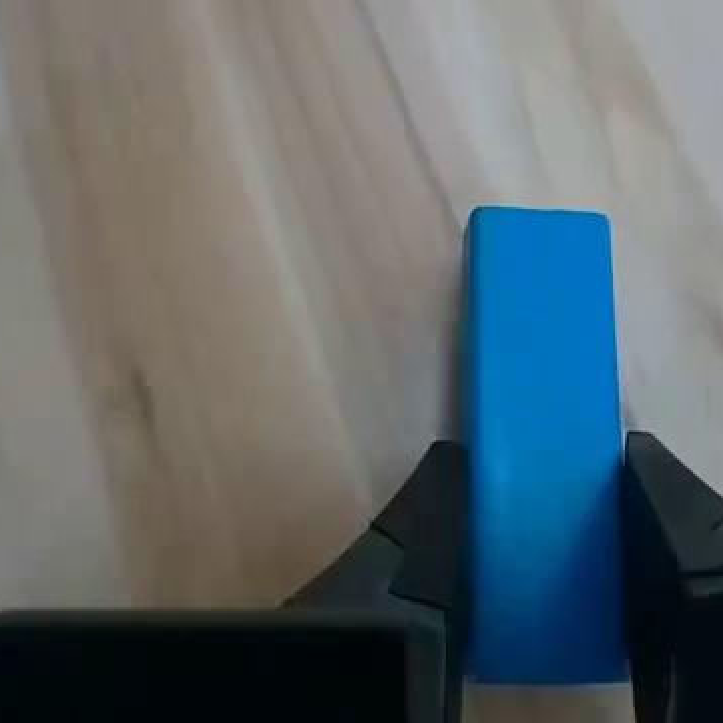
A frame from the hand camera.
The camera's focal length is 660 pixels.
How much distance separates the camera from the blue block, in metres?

0.104

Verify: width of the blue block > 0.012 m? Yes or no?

yes

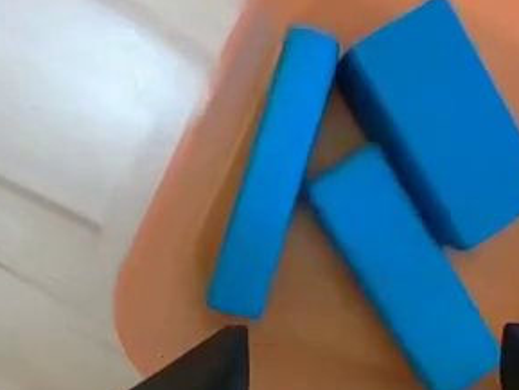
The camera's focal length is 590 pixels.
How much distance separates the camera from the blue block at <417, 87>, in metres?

0.148

